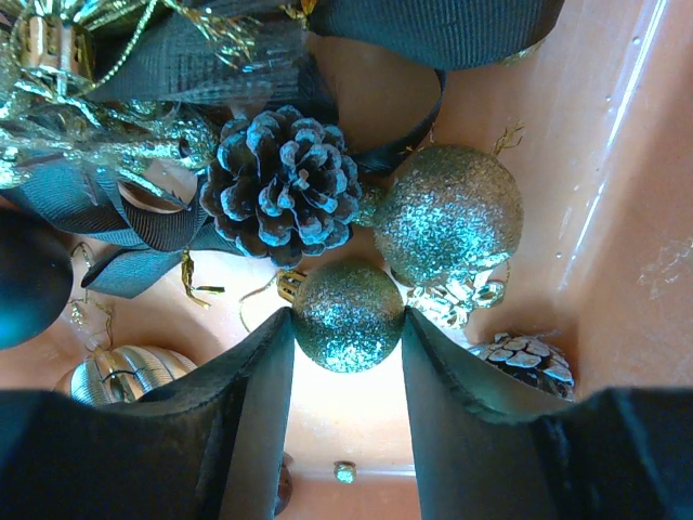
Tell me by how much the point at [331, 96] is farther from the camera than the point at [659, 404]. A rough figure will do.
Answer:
Estimated 8 centimeters.
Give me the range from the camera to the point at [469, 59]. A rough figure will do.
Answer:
9 centimeters from the camera.
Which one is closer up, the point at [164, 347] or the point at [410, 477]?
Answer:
Closer: the point at [164, 347]
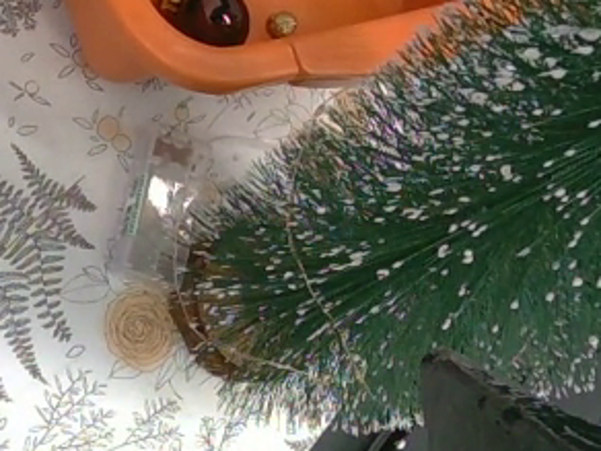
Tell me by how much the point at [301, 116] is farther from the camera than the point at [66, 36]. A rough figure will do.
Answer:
Estimated 8 centimeters.
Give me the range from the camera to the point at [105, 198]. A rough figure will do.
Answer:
38 centimeters from the camera.
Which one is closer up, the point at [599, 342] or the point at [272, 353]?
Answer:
Closer: the point at [599, 342]
